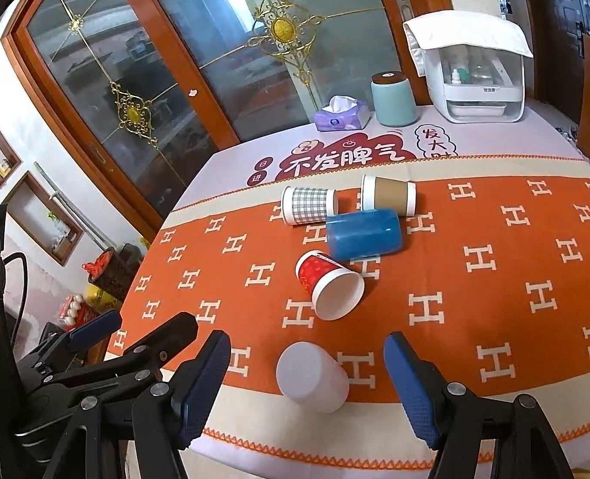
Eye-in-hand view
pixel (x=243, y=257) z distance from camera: 49.9 centimeters.
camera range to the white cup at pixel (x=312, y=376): 21.7 centimeters.
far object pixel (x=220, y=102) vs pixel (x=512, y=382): Pixel (x=220, y=102).
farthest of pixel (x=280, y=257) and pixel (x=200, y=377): Pixel (x=280, y=257).
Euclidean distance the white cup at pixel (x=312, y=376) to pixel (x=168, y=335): 14.4 centimeters.
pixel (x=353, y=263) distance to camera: 39.7 centimeters.
